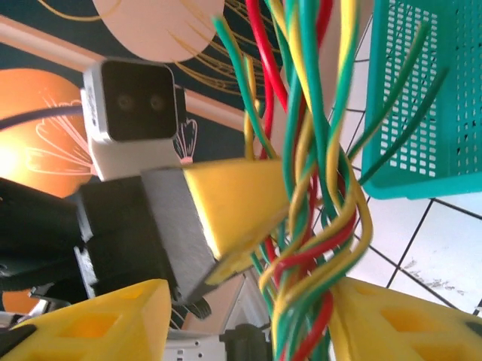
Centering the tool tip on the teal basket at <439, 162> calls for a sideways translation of 24 centimeters to the right.
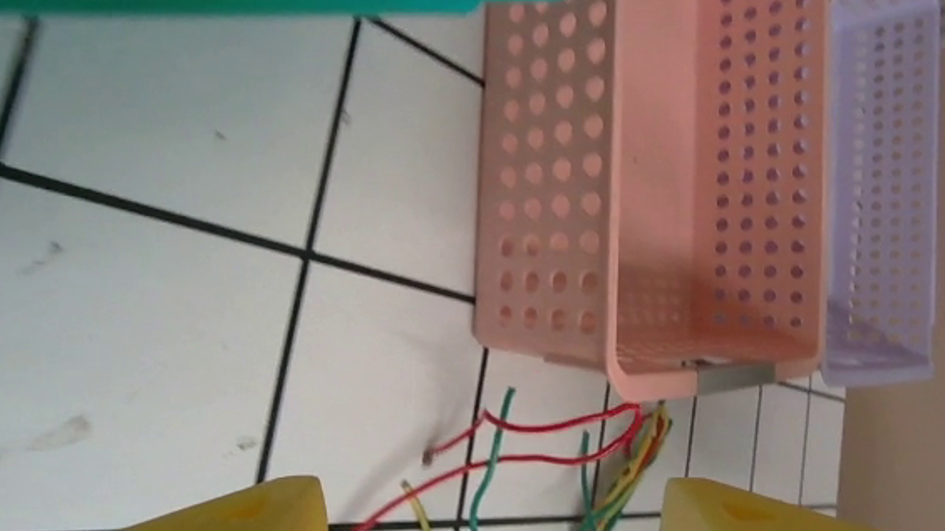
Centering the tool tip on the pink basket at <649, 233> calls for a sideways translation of 10 centimeters to the right.
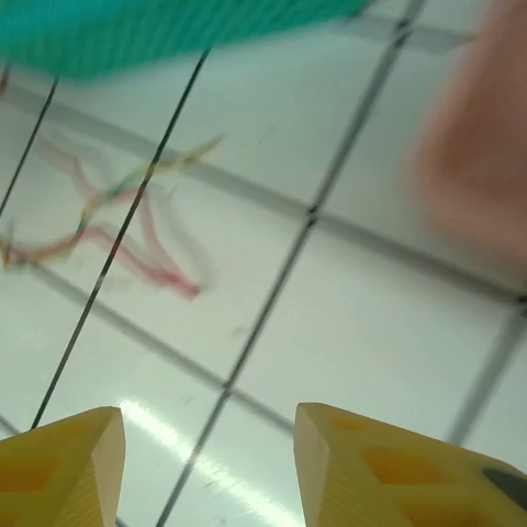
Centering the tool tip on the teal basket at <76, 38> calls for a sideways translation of 6 centimeters to the left.
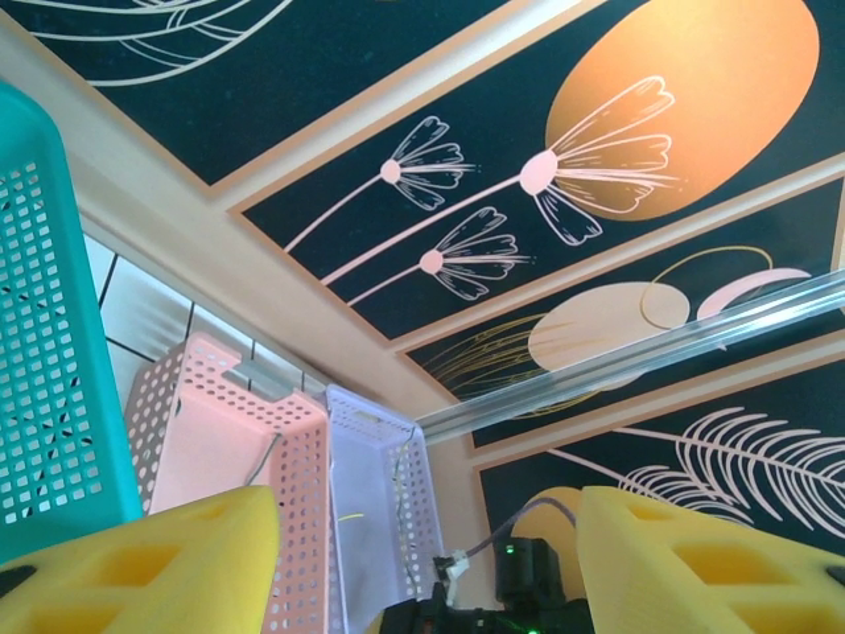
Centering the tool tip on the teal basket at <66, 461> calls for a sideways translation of 24 centimeters to the left.
